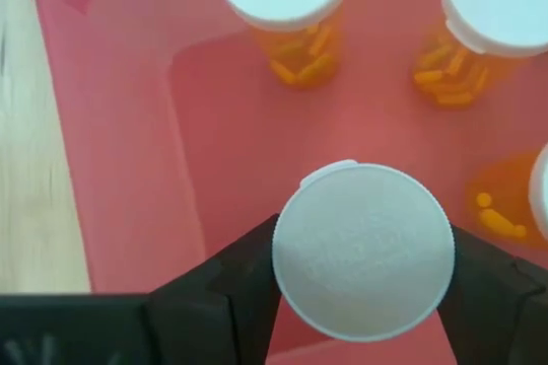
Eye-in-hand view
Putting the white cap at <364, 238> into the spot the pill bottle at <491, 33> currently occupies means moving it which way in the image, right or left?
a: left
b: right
b
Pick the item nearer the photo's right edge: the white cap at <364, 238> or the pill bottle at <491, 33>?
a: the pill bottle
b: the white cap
a
